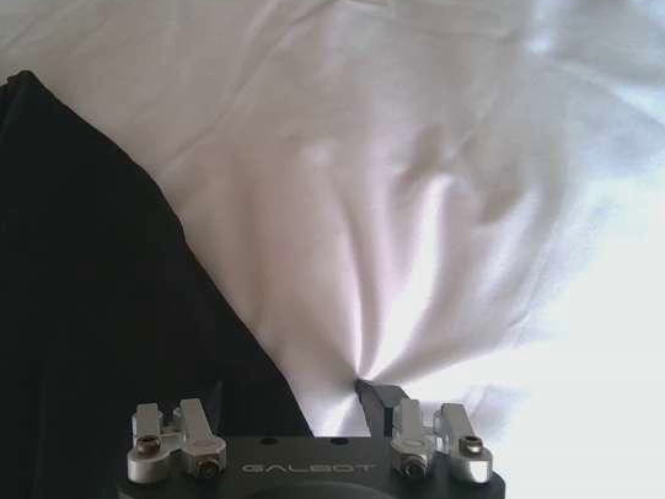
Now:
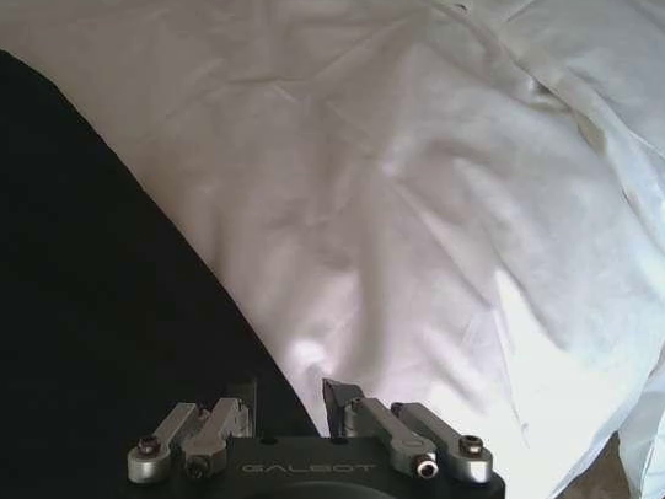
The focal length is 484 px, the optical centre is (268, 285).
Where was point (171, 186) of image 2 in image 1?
[271, 168]
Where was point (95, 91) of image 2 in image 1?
[149, 92]
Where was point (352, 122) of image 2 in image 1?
[462, 5]
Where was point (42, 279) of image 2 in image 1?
[171, 323]
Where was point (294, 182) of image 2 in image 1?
[416, 110]
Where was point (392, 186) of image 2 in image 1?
[551, 66]
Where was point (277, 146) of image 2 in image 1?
[378, 74]
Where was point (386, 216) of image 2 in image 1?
[558, 110]
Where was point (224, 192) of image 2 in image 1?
[335, 153]
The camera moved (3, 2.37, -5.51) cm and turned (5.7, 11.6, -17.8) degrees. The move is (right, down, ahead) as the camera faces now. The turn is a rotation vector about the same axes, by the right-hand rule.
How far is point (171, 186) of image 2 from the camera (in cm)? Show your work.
Same point in image 1: (271, 168)
Lens distortion: small
Without the rotation = (271, 168) rotated by (-5.7, -11.6, 17.8) degrees = (203, 208)
Parallax in x = 203 − 171 = 32 px
Pixels from centre = 203 − 268 = -65 px
Depth = (focal length × move right − pixels from centre × move ahead) ÷ parallax = (484 × 3 − (-65) × (-5.51)) ÷ 32 = (1452 − 358.15) ÷ 32 = 1093.85 ÷ 32 = 34.2 cm
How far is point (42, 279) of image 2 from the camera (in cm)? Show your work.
Same point in image 1: (171, 323)
Lens distortion: small
Without the rotation = (171, 323) rotated by (-5.7, -11.6, 17.8) degrees = (48, 325)
Parallax in y = 325 − 279 = 46 px
Pixels from centre = 325 − 285 = 40 px
Depth = (focal length × move down − pixels from centre × move ahead) ÷ parallax = (484 × 2.37 − 40 × (-5.51)) ÷ 46 = (1147.08 − (-220.4)) ÷ 46 = 1367.48 ÷ 46 = 29.7 cm
